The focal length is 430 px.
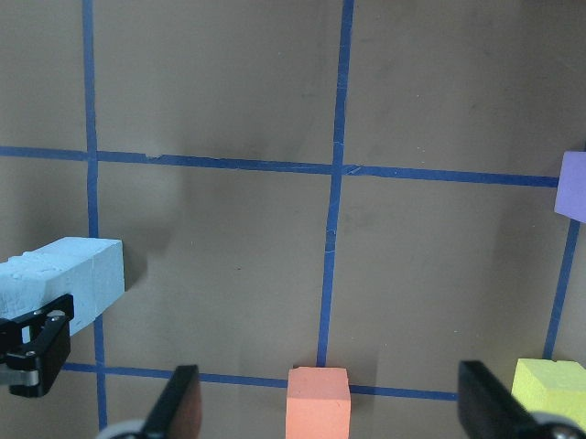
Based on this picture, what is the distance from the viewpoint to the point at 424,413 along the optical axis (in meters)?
0.469

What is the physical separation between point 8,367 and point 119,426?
29.6 centimetres

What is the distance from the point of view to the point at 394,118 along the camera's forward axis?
15.95 inches

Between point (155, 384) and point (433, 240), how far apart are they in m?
0.343

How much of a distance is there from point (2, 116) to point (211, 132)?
213mm

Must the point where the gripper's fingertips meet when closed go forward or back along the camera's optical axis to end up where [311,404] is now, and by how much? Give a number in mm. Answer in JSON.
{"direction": "forward", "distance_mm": 246}

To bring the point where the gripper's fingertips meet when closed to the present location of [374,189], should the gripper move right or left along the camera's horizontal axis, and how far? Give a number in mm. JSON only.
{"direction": "right", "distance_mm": 66}

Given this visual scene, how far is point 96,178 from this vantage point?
433mm

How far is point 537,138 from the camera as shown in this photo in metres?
0.402

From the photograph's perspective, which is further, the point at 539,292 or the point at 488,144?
the point at 539,292

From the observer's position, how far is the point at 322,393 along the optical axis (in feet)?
1.357

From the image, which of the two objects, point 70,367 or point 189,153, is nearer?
point 189,153

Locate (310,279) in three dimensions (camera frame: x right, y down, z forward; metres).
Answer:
(0.017, 0.062, 0.443)

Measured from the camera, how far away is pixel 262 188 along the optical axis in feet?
1.397

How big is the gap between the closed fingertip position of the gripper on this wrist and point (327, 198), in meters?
0.277

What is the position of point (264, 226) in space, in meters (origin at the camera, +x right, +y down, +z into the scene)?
(-0.031, 0.007, 0.434)

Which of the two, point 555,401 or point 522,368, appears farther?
point 522,368

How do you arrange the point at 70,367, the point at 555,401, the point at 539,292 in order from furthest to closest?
the point at 70,367, the point at 539,292, the point at 555,401

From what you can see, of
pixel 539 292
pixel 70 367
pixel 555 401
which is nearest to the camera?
pixel 555 401

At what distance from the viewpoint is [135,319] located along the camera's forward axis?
1.521ft

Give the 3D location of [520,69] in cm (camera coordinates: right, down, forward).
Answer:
(20.7, -13.9, 39.0)

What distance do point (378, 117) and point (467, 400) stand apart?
31.1 centimetres

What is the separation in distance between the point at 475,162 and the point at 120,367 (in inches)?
17.16

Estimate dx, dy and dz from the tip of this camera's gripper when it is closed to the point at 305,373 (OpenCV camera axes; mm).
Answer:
(-1, 105, 289)

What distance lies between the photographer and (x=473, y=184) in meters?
0.414

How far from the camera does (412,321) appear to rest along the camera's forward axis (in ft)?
1.467

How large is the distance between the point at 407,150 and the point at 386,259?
11.1cm
